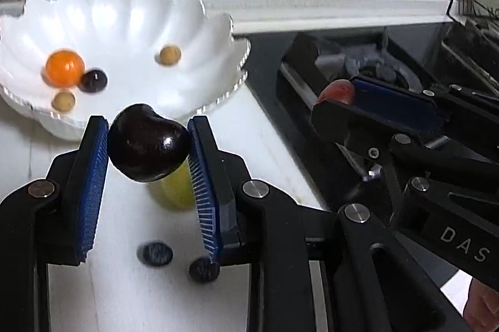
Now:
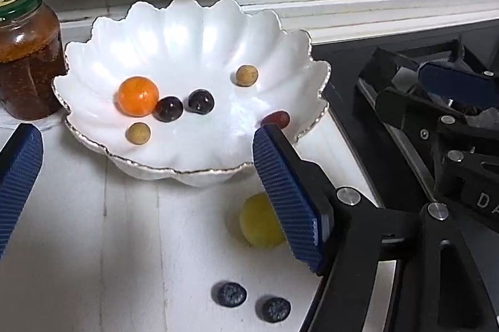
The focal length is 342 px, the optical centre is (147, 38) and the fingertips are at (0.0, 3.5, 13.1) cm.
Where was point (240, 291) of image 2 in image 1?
[166, 250]
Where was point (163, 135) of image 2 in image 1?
[87, 104]
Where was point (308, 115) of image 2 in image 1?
[226, 87]
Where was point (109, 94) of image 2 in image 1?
[37, 66]
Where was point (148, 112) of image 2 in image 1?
[73, 83]
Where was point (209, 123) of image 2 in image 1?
[132, 95]
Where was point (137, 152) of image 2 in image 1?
[62, 118]
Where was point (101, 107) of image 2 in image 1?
[29, 77]
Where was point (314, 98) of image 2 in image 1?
[234, 74]
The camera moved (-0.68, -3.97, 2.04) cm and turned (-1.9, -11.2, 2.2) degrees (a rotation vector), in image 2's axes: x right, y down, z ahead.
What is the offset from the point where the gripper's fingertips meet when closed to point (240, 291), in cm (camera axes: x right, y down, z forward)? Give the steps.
Same point in image 1: (166, 250)
Lens distortion: too large to triangulate
Depth by eye ≈ 19.5 cm
Right of the camera ≈ 6.9 cm
Down from the camera ≈ 18.8 cm
From the fingertips = (right, down, depth) - fingertips = (6.9, 18.8, 19.5) - (0.0, 3.5, 13.1) = (6.9, 15.3, 6.4) cm
If I closed now, would that point be between the fingertips? no
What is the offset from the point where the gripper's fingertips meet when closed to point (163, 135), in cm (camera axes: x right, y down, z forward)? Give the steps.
Same point in image 1: (87, 104)
Lens distortion: small
Without the rotation = (87, 104) rotated by (1.9, 11.2, -2.2) degrees = (157, 92)
Shift in y = 92 - 135 = -43 px
Pixels from centre = 92 - 38 = 54 px
Depth = (focal length × move down - pixels from centre × move ahead) / shift = (342 × (-3.97) - 54 × 2.04) / (-43) = (-1357.74 - 110.16) / (-43) = -1467.9 / (-43) = 34.1 cm
Right of the camera ≈ 1.6 cm
Down from the camera ≈ 10.1 cm
From the fingertips = (right, down, depth) - fingertips = (1.6, 10.1, 34.1) - (0.0, 3.5, 13.1) = (1.6, 6.6, 21.0) cm
If I closed now, would that point be between the fingertips? no
